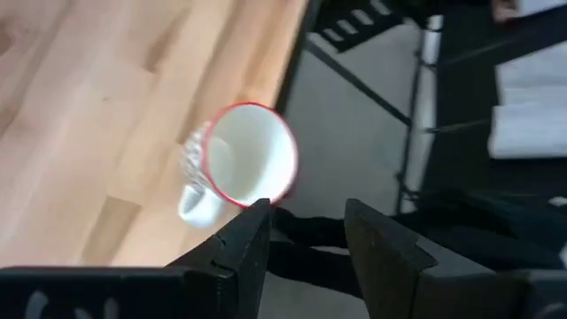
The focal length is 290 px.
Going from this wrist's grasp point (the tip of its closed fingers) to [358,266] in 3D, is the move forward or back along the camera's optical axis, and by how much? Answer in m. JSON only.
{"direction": "back", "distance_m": 0.018}

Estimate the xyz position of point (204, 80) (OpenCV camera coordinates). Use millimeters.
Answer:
(-92, -93, 324)

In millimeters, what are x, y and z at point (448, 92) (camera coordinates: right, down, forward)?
(1373, -584, 2398)

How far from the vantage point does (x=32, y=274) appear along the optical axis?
0.112ft

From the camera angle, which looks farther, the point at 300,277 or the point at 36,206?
the point at 300,277

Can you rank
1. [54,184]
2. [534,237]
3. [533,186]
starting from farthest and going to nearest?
[533,186], [534,237], [54,184]

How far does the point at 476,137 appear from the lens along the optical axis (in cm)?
204.6

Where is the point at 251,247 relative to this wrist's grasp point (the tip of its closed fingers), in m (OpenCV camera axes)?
(-0.018, 0.001, -0.042)

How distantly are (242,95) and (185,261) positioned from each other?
31.0cm

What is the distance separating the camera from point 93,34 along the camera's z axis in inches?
10.39

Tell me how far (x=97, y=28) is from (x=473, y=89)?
2615 mm

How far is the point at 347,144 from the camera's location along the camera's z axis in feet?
5.470

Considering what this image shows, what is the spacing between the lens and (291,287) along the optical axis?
4.318 ft

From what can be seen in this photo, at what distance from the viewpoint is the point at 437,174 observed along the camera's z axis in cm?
213.3

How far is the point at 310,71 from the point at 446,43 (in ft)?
6.129

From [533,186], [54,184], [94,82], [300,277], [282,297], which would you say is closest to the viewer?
[54,184]

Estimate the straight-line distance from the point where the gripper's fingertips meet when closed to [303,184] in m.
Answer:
1.335

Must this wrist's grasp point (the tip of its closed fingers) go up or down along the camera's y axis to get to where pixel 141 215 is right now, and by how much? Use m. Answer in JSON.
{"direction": "down", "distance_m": 0.033}

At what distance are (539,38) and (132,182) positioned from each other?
110.58 inches

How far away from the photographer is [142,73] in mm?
286

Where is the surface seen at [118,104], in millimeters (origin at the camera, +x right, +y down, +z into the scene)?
(-160, -55, 272)

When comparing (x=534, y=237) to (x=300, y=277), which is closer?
(x=534, y=237)

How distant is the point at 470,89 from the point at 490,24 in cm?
66.7

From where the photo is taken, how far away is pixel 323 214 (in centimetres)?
150.0

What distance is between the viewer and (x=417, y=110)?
2.248 meters

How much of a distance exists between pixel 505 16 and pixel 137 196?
10.085ft
